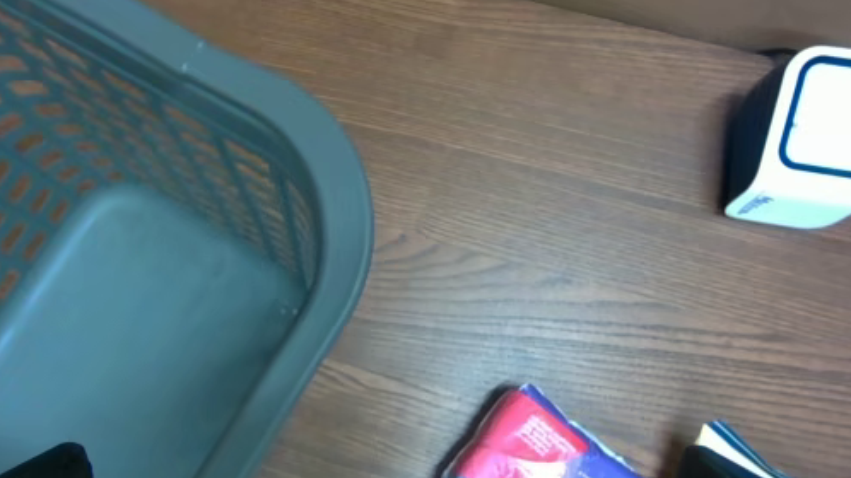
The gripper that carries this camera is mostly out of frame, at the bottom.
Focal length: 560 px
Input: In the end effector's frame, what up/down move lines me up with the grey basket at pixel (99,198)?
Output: 2.8 inches down.
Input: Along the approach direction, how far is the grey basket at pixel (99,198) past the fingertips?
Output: About 14.8 inches.
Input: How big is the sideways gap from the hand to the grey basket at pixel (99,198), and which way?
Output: 9.0 inches to the left.
